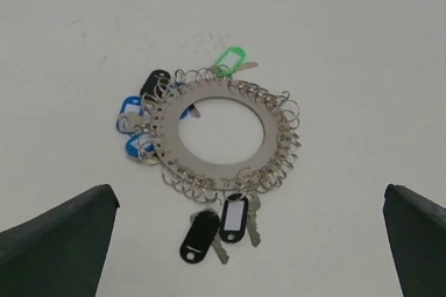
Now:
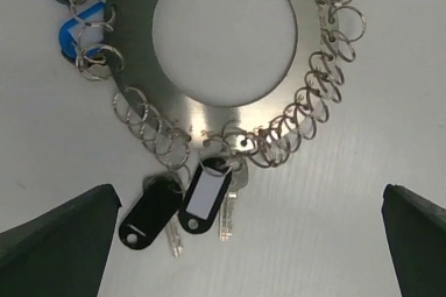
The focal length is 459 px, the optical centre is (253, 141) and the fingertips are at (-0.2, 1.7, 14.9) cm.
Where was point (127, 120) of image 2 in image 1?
[172, 183]
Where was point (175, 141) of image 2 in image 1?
[205, 187]
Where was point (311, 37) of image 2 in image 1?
[271, 123]
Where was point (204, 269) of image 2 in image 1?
[248, 270]
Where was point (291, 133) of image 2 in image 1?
[278, 170]
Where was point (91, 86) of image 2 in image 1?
[148, 169]
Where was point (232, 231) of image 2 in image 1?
[260, 240]
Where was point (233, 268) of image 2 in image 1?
[269, 266]
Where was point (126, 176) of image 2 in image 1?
[179, 218]
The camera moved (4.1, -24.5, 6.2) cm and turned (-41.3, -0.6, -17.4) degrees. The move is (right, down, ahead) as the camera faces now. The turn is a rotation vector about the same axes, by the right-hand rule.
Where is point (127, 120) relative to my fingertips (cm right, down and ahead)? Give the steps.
In image 1: (172, 183)
Lens distortion: small
Corrected for the turn = (172, 183) rotated by (41.3, 0.6, 17.4) degrees = (207, -223)
Shift in y = -223 − 120 = -343 px
Pixels from centre = -223 − 141 = -364 px
Depth = (focal length × move down − pixels from centre × move ahead) / shift = (459 × (-24.5) − (-364) × 6.2) / (-343) = (-11245.5 − (-2256.8)) / (-343) = -8988.7 / (-343) = 26.2 cm
Right of the camera = (x − centre x) × depth / focal length = (127 − 253) × 26.2 / 459 = -7.2 cm
Down from the camera = (y − centre y) × depth / focal length = (120 − 141) × 26.2 / 459 = -1.2 cm
Offset = (right, down, depth) − fingertips = (-7.2, -1.2, 26.2) − (-0.2, 1.7, 14.9) = (-7.0, -2.9, 11.3) cm
Is that point where the fingertips would close? no
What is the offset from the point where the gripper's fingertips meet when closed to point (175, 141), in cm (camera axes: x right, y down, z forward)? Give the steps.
In image 1: (205, 187)
Lens distortion: small
Corrected for the turn = (205, 187) rotated by (41.3, 0.6, 17.4) degrees = (245, -203)
Shift in y = -203 − 141 = -344 px
Pixels from centre = -203 − 141 = -344 px
Depth = (focal length × move down − pixels from centre × move ahead) / shift = (459 × (-24.5) − (-344) × 6.2) / (-344) = (-11245.5 − (-2132.8)) / (-344) = -9112.7 / (-344) = 26.5 cm
Right of the camera = (x − centre x) × depth / focal length = (175 − 253) × 26.5 / 459 = -4.5 cm
Down from the camera = (y − centre y) × depth / focal length = (141 − 141) × 26.5 / 459 = 0.0 cm
Offset = (right, down, depth) − fingertips = (-4.5, 0.0, 26.5) − (-0.2, 1.7, 14.9) = (-4.3, -1.7, 11.6) cm
Is that point where the fingertips would close? no
